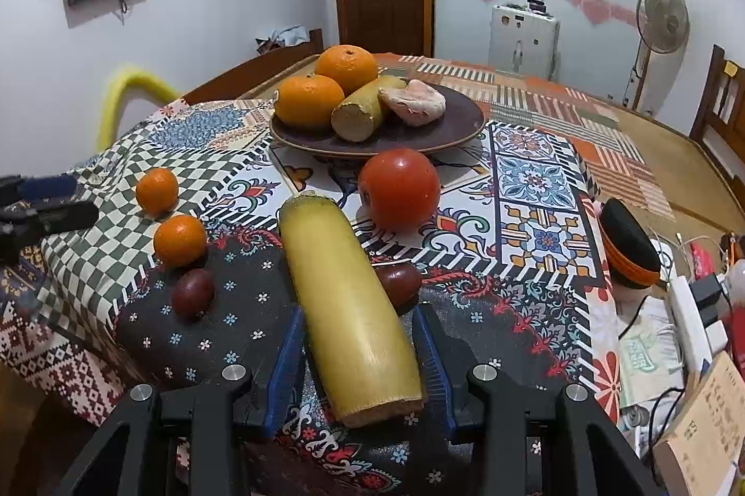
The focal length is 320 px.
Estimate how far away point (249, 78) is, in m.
0.950
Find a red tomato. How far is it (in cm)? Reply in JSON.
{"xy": [399, 190], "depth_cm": 16.6}
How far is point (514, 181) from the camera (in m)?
0.222
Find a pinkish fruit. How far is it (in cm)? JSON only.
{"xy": [413, 101], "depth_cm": 23.9}
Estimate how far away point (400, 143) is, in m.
0.247
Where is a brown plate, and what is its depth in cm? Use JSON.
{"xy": [441, 130], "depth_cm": 26.0}
